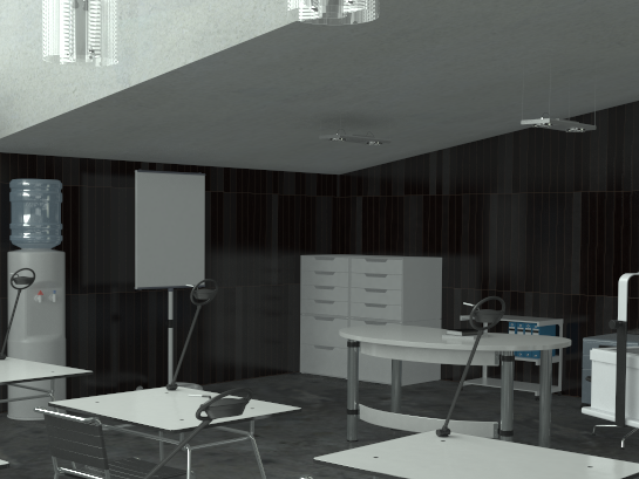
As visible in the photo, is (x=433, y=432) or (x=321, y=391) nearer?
(x=433, y=432)

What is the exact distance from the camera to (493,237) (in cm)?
938

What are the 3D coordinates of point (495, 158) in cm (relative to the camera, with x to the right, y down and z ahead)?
(159, -73, 937)

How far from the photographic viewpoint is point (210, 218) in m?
9.42

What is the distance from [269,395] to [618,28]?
4.31 m

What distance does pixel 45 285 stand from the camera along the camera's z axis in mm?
7686

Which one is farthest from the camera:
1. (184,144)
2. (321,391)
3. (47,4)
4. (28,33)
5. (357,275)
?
(357,275)

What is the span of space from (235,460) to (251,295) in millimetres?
3549

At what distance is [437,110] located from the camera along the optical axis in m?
8.03

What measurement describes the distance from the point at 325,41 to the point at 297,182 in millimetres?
4390

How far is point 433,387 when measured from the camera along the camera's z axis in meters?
9.36

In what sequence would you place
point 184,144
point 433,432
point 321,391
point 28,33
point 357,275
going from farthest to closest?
point 357,275
point 321,391
point 184,144
point 28,33
point 433,432

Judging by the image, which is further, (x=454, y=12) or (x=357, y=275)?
(x=357, y=275)

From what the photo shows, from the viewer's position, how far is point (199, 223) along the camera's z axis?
8.79m

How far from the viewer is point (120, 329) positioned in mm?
8724

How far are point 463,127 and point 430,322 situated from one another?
1.94 meters

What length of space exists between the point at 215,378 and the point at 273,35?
4565 millimetres

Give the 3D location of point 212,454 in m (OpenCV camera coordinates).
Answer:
(-0.67, 1.36, 6.51)

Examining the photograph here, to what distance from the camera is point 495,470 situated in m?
3.32

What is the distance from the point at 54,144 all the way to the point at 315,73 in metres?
2.37

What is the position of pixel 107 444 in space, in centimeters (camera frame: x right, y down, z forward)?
(-139, 135, 682)

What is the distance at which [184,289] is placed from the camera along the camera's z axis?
9218 millimetres

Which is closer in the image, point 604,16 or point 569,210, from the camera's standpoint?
point 604,16
